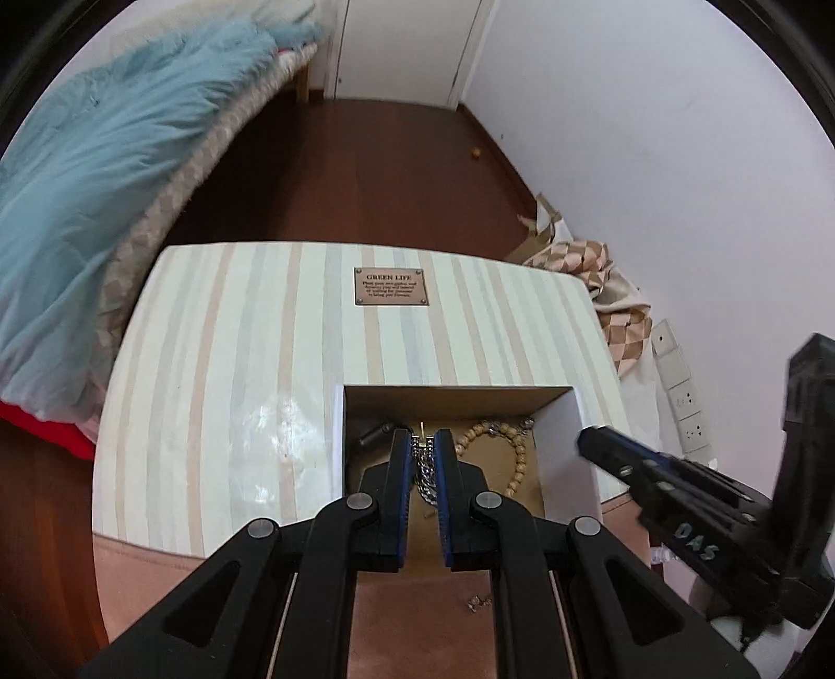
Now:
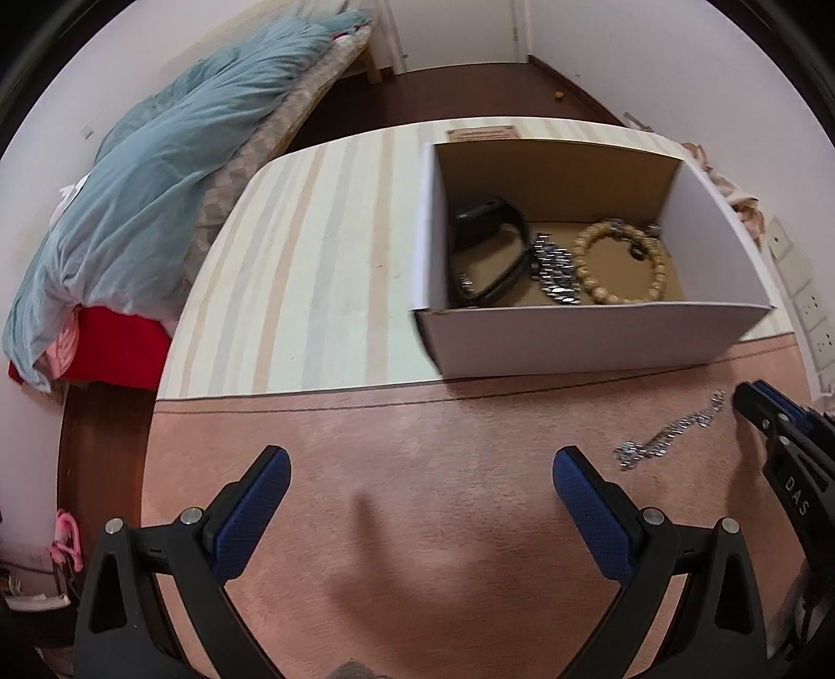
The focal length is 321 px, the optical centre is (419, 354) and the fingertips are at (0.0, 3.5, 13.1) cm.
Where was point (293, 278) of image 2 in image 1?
[206, 440]
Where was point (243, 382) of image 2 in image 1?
[180, 540]
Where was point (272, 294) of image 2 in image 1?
[189, 451]
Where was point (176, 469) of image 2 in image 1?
[134, 598]
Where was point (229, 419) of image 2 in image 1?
[177, 573]
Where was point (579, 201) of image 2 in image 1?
[466, 405]
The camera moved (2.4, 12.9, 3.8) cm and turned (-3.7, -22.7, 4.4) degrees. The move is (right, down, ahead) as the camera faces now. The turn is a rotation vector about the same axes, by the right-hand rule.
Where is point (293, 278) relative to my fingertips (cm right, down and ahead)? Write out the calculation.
Match in image 1: (206, 440)
Lens distortion: too large to triangulate
Depth ≈ 22.9 cm
Right of the camera ≈ -9.7 cm
Down from the camera ≈ -5.9 cm
Offset = (right, down, depth) - fingertips = (-9.7, -5.9, 22.9) - (0.0, 3.5, 13.1) = (-9.7, -9.4, 9.8) cm
If I closed now, would that point be between the fingertips? no
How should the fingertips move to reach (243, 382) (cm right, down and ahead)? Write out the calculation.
Match in image 1: (180, 540)
Lens distortion: too large to triangulate
Depth ≈ 19.9 cm
Right of the camera ≈ -12.3 cm
Down from the camera ≈ 1.9 cm
Offset = (right, down, depth) - fingertips = (-12.3, 1.9, 19.9) - (0.0, 3.5, 13.1) = (-12.3, -1.6, 6.8) cm
If I closed now, would that point be between the fingertips? no
